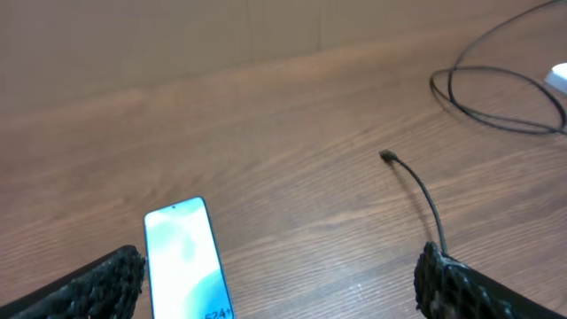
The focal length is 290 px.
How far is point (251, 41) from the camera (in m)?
0.552
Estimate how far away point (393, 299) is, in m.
0.289
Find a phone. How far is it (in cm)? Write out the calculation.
Location: (188, 283)
Opposite edges: (149, 275), (218, 256)
Size in the image = √((218 − 149)² + (275 − 256)²) = 72 px
True size ≈ 7.5 cm
Distance from the camera = focal length × true size / size in the image = 290 × 7.5 / 72 = 30.2 cm
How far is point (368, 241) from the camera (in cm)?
32.9
